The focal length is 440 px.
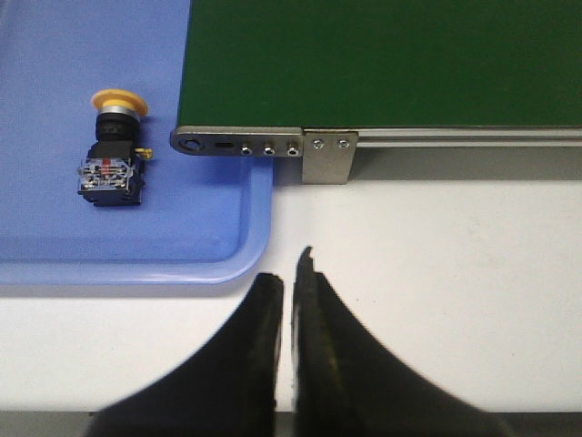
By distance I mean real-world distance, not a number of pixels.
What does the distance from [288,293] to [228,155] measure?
0.324 feet

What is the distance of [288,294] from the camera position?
0.969 feet

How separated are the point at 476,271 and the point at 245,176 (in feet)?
0.557

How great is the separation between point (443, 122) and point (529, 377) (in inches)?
6.48

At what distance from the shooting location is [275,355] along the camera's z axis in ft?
0.303

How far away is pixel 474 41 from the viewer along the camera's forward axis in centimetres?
28.7

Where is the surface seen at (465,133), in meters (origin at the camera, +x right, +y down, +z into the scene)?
(0.103, -0.039, 0.267)

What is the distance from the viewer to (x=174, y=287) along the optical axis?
294 mm

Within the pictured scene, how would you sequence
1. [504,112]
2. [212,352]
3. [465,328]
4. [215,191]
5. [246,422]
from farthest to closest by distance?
[215,191]
[465,328]
[504,112]
[212,352]
[246,422]

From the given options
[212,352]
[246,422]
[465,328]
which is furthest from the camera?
[465,328]

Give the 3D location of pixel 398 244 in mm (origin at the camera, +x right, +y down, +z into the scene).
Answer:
(74, 32, 309)

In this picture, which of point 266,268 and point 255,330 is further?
point 266,268

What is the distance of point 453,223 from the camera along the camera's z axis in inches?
12.41

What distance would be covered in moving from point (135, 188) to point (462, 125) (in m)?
0.215

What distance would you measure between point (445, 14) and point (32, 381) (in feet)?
1.142

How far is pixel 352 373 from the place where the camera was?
0.228 feet

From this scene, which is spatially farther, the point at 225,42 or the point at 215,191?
the point at 215,191

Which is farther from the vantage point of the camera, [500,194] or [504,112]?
[500,194]

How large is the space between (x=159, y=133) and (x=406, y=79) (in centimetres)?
18.6

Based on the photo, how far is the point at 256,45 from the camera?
0.290m

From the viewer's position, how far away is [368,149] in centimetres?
33.8

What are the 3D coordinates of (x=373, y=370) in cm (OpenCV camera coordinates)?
(1.3, 2.7, 7.1)

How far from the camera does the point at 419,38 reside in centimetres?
29.0
